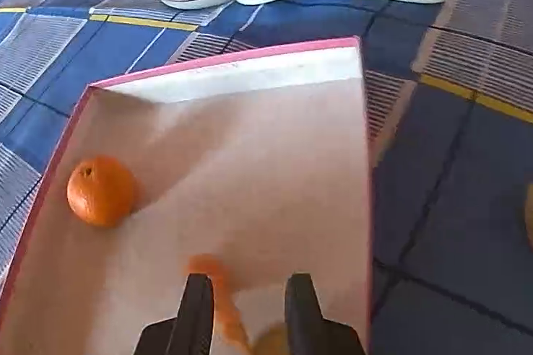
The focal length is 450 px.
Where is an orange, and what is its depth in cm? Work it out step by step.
Pixel: (99, 190)
Opposite edges: (77, 165), (125, 217)
Apparent size = √((125 − 77)² + (217 − 165)²) = 71 px
Real size ≈ 3.9 cm
Distance from the camera = focal length × real size / apparent size = 450 × 3.9 / 71 = 24.7 cm
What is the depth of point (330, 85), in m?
0.250
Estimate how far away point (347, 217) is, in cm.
20.3
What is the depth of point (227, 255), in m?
0.214
